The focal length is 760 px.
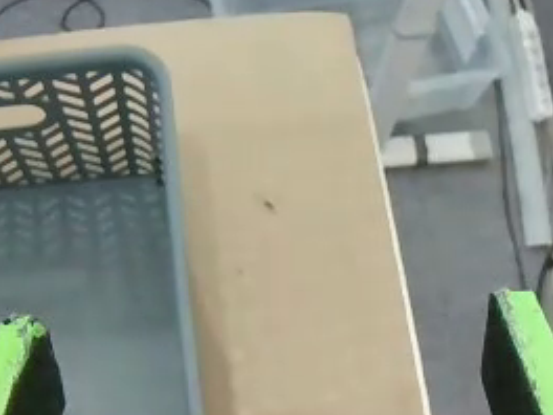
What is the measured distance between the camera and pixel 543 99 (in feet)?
4.966

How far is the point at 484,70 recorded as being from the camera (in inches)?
57.48

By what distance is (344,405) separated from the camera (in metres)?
0.415

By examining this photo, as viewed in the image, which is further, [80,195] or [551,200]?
[551,200]

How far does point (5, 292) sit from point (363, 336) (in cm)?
21.0

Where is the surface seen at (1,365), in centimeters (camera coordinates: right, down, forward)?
(-4.6, 2.7, 12.1)

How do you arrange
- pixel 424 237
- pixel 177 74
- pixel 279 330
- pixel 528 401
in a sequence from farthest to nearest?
1. pixel 424 237
2. pixel 177 74
3. pixel 279 330
4. pixel 528 401

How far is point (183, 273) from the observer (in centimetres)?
31.7

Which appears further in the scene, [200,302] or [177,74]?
[177,74]

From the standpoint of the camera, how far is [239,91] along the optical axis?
1.601ft

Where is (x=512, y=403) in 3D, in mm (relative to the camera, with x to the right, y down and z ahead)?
(38, 32, 117)

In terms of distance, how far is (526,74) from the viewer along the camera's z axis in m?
1.534

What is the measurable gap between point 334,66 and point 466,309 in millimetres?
991

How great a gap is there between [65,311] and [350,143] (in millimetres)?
201

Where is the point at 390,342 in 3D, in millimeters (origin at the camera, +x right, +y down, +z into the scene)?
(65, 77, 429)

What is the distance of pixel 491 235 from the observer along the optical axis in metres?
1.447

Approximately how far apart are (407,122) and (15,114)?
3.799ft

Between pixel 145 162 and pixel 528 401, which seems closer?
pixel 528 401

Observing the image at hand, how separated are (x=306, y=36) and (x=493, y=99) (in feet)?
3.740

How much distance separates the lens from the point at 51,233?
44.6 centimetres

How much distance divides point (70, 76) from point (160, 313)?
147 mm

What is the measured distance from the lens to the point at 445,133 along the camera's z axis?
4.976 feet

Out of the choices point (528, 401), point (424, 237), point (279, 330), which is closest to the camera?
point (528, 401)
